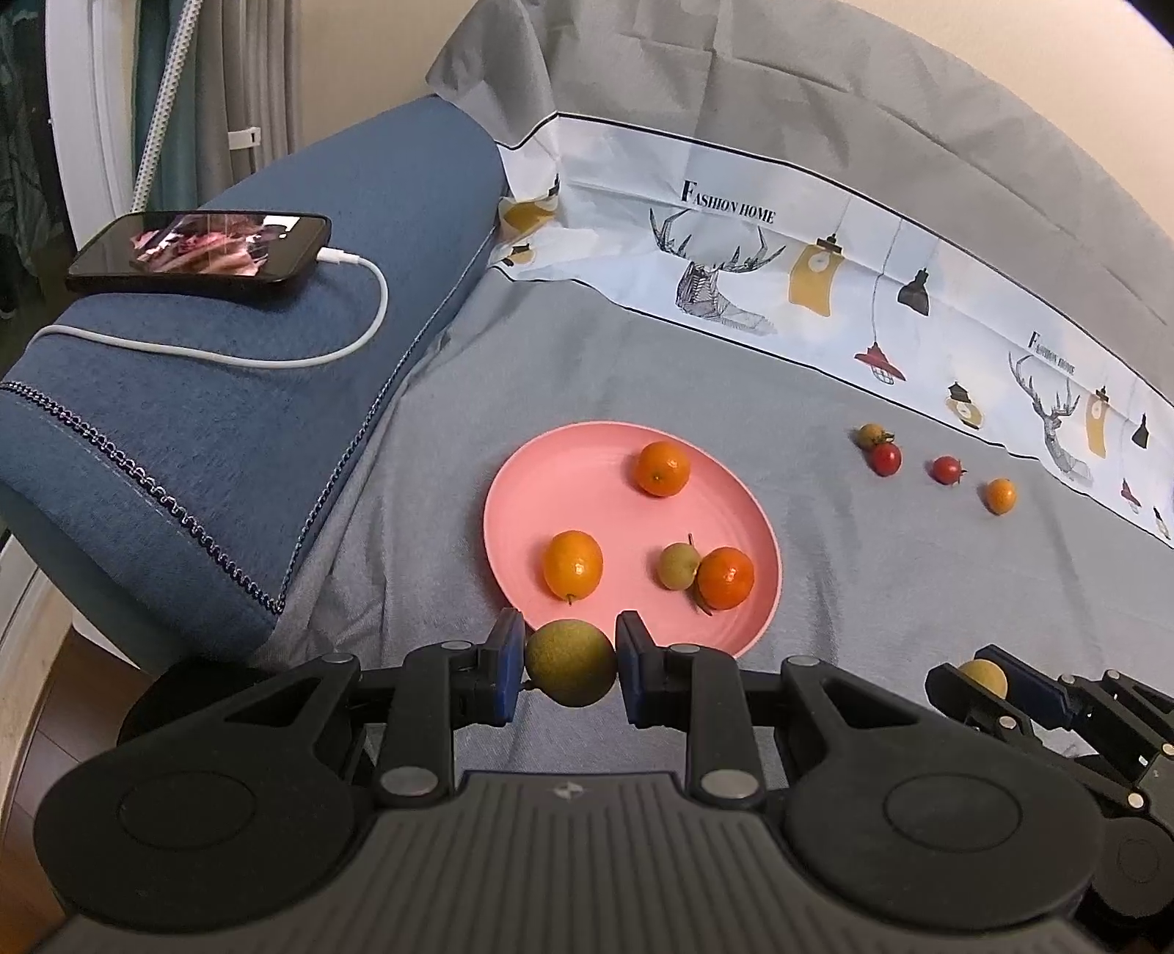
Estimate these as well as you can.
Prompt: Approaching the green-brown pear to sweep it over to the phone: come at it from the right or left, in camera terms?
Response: Right.

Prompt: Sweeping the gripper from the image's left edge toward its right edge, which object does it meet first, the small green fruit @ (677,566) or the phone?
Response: The phone.

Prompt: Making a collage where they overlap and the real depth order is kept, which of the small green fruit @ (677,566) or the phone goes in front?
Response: The phone.

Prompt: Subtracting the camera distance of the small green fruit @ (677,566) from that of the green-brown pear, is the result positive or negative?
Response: Negative.

